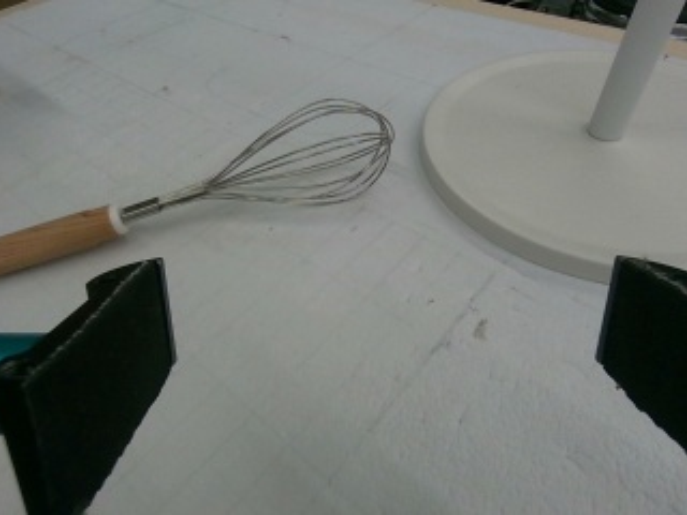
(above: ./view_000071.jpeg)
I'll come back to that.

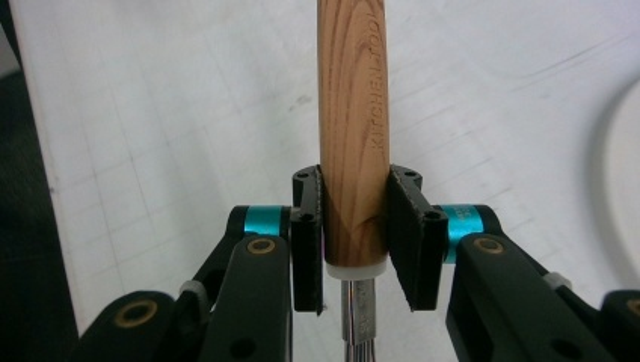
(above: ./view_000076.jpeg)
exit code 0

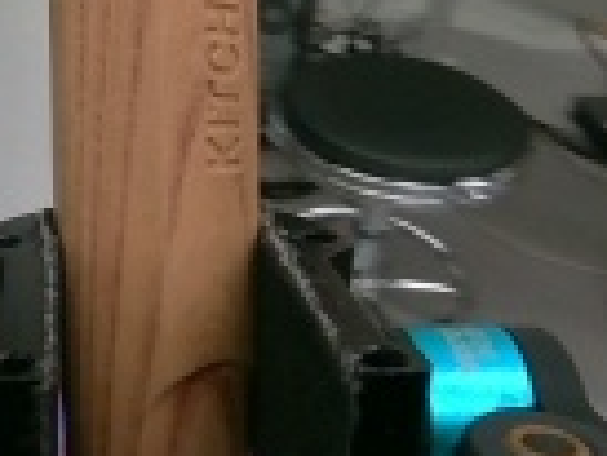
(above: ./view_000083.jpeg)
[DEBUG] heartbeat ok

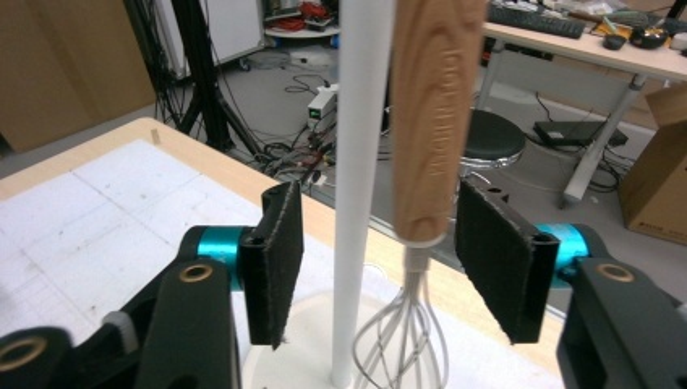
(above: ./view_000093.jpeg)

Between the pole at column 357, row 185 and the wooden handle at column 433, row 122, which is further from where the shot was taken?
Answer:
the pole
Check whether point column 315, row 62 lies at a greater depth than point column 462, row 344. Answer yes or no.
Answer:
yes
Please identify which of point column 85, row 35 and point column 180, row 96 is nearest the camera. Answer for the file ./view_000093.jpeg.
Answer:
point column 85, row 35
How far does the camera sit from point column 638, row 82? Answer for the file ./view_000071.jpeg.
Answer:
9.5 inches
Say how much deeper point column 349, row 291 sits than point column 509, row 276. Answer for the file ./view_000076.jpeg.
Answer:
1.2 inches
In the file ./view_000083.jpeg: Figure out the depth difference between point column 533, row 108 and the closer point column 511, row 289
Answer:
21.7 inches
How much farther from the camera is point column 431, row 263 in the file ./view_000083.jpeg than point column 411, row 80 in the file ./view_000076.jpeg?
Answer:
55.3 inches
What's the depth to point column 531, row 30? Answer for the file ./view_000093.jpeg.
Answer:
51.3 inches
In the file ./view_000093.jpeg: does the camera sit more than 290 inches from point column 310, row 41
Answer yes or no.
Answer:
no
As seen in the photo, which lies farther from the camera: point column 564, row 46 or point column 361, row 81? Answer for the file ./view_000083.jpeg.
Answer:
point column 564, row 46
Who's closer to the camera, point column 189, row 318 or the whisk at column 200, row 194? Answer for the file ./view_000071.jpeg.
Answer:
point column 189, row 318
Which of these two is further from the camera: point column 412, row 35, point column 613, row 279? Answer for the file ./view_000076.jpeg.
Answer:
point column 412, row 35
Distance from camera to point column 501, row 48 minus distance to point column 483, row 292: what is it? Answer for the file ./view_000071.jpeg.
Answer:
6.3 inches
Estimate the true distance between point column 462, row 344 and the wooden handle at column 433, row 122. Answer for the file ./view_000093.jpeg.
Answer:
14.7 inches
